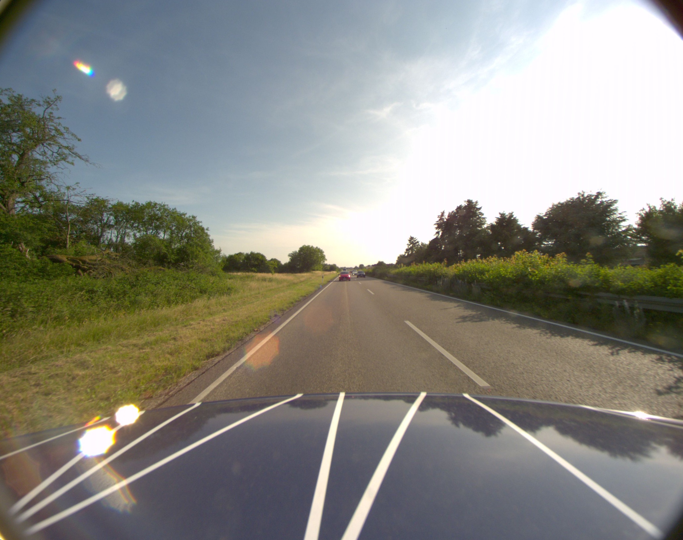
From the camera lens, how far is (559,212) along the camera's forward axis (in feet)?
109

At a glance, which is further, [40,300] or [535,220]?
[535,220]

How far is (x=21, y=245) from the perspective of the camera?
40.3 feet

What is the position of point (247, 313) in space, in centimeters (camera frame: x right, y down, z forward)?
(-393, 168, 988)

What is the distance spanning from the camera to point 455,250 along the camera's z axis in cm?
5380

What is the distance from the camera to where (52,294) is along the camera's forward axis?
8295mm

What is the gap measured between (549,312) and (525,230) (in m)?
37.0

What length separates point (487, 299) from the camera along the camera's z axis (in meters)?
10.3

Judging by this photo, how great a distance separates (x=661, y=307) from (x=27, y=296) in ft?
54.4

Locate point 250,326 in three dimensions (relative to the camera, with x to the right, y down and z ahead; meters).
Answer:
(-2.84, 1.66, 7.39)

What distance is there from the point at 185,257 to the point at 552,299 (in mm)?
28992

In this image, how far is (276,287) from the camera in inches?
896

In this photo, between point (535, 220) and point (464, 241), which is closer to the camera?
point (535, 220)

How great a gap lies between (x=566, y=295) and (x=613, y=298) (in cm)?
125

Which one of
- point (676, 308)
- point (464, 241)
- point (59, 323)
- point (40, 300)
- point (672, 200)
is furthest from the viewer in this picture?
point (464, 241)

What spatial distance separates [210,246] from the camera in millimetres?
28387

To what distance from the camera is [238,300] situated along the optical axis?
1456 cm

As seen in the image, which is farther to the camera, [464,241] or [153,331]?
[464,241]

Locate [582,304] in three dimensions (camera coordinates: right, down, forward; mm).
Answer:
(6740, 894, 6745)

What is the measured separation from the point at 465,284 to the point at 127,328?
1337cm

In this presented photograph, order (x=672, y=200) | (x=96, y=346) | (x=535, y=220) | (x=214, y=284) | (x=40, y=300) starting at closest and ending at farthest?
(x=96, y=346)
(x=40, y=300)
(x=214, y=284)
(x=672, y=200)
(x=535, y=220)

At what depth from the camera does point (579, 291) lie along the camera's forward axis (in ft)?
21.7

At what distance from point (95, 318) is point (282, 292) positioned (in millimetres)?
13371
